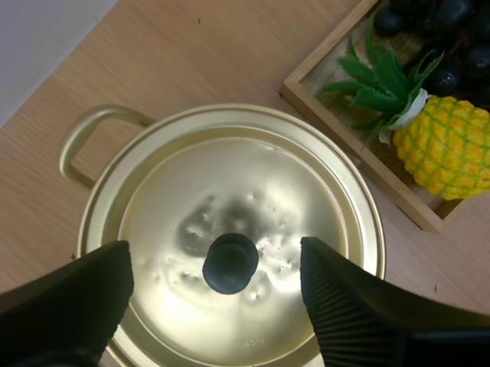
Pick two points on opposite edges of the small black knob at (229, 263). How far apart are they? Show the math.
Physical size: about 2.5 cm
Opposite edges: (206, 254), (254, 273)
Size in the image = sqrt((254 - 206)^2 + (273 - 254)^2) = 52 px
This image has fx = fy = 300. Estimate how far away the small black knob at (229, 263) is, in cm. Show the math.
Distance from the camera = focal length * physical size / size in the image = 300 * 2.5 / 52 = 14.4 cm
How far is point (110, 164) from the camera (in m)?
0.16
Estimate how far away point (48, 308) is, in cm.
6.9
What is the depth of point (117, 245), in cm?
10.7
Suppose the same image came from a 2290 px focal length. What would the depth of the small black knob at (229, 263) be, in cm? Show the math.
Distance from the camera = focal length * physical size / size in the image = 2290 * 2.5 / 52 = 110.1 cm
